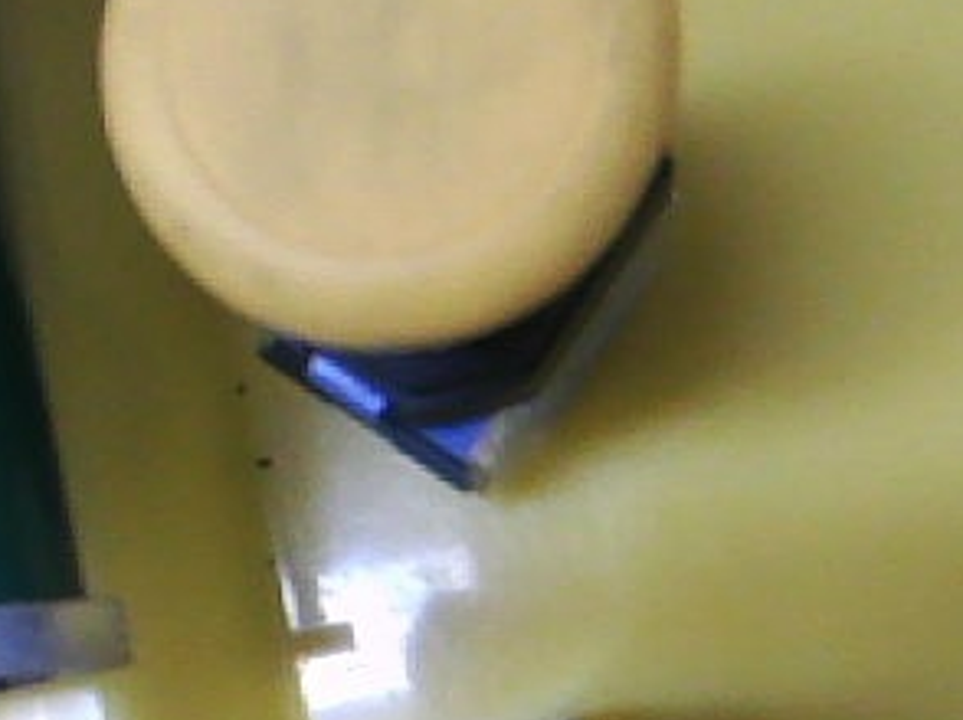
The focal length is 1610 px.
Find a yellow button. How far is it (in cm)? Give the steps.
Pixel: (391, 67)
Edge pixels: (103, 101), (673, 101)
Size in the image = 673 - 103 = 570 px
True size: about 3.9 cm
Distance from the camera = focal length * true size / size in the image = 1610 * 3.9 / 570 = 11.0 cm
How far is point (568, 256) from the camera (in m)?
0.108
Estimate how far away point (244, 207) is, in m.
0.108
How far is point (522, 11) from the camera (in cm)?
10.7
